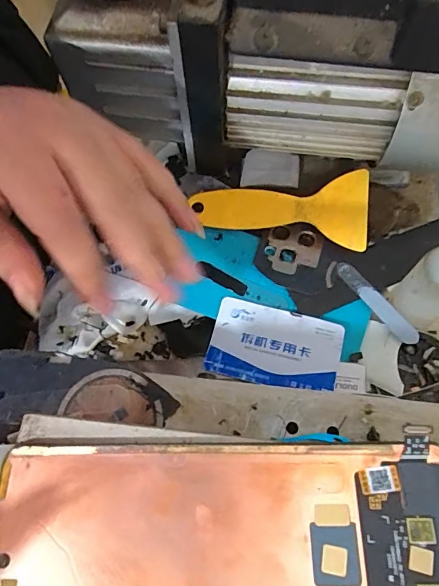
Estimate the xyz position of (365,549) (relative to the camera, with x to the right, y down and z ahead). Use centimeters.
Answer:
(4.8, 8.5, 13.9)

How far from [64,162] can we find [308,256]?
0.613 feet

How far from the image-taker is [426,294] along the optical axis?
10.37 inches

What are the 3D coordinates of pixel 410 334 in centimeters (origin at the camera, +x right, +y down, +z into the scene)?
(13.0, 2.8, 28.8)

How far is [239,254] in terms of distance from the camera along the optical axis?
12.36 inches

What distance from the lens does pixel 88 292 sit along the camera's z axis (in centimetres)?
19.8

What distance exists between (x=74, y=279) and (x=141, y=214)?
4.5 centimetres

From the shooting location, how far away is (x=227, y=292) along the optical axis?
0.302 meters

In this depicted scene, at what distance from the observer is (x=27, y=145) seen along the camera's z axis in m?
0.170

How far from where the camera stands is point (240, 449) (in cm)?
15.2

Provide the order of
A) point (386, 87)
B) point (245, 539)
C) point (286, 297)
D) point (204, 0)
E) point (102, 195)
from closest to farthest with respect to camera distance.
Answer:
point (245, 539) → point (102, 195) → point (204, 0) → point (386, 87) → point (286, 297)

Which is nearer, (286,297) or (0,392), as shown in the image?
(0,392)

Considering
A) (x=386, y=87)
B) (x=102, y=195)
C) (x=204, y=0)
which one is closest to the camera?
(x=102, y=195)

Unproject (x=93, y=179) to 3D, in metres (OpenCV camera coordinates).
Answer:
(-0.057, -0.051, 0.191)

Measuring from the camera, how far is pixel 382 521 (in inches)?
5.61

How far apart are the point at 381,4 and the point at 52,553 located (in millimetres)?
285

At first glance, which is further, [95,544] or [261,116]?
[261,116]

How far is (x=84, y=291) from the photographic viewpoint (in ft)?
0.647

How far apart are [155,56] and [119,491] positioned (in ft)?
0.743

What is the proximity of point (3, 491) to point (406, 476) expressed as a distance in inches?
5.58

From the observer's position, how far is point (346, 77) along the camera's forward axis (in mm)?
246

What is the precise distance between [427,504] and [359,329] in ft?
0.517
